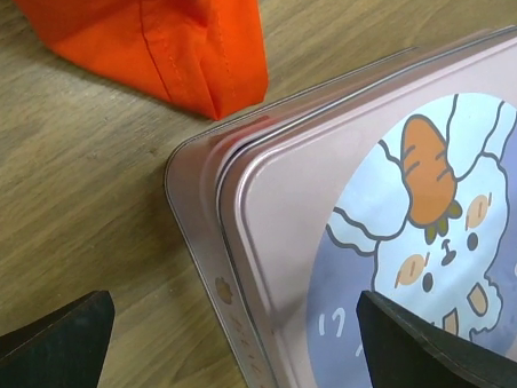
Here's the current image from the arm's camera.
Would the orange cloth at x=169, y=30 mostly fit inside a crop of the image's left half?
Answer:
Yes
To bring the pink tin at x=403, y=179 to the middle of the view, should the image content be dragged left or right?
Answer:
Left
